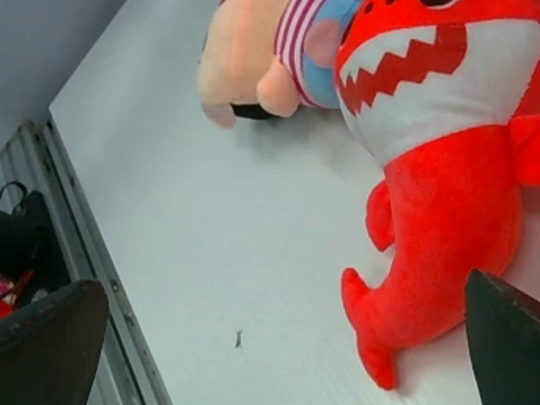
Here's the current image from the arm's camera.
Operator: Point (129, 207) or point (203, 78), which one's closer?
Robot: Point (203, 78).
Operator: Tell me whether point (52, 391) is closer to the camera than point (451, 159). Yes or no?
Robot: Yes.
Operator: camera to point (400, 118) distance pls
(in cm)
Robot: 28.7 centimeters.
